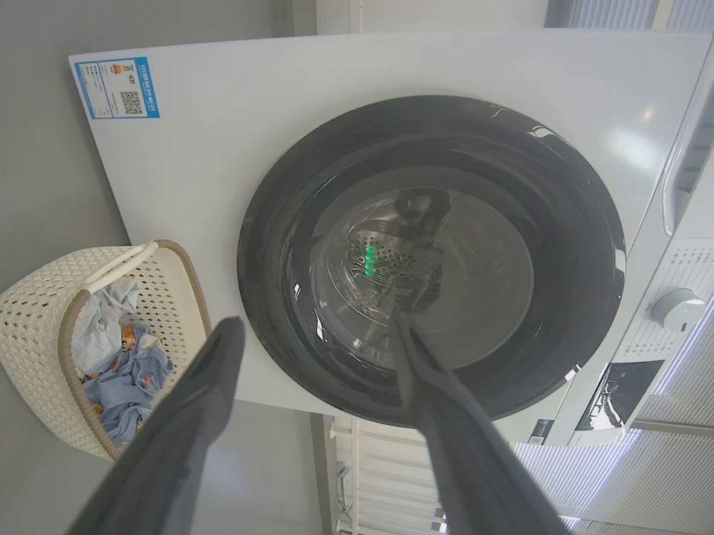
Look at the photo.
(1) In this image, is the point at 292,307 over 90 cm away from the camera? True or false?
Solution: False
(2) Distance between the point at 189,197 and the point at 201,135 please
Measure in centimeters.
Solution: 8.8
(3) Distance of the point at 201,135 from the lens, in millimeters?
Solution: 431
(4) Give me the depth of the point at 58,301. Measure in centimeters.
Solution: 36.7
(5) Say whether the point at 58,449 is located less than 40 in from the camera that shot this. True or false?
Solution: True
